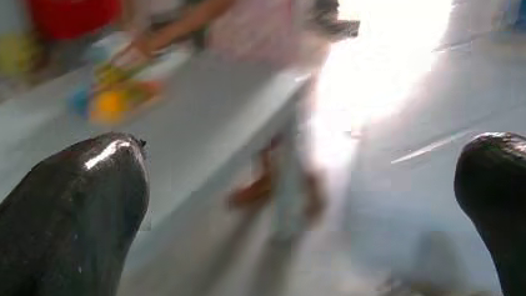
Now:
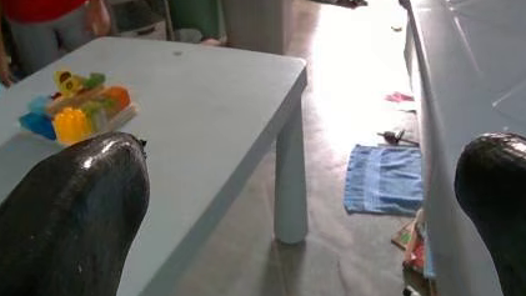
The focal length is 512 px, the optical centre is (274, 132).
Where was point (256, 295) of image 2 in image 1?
[247, 279]
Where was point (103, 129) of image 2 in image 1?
[129, 115]
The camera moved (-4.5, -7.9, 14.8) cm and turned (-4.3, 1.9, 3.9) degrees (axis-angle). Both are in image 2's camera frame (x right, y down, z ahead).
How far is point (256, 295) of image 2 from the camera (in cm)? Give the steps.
Same point in image 1: (247, 279)
Lens distortion: small
Corrected for the turn = (247, 279) rotated by (4.3, -1.9, -3.9) degrees = (239, 241)
Disparity in y = 241 − 295 = -54 px
Pixels from centre = 241 − 132 = 109 px
Depth = (focal length × move down − pixels from centre × move ahead) / disparity = (512 × (-7.9) − 109 × 14.8) / (-54) = (-4044.8 − 1613.2) / (-54) = -5658 / (-54) = 104.8 cm
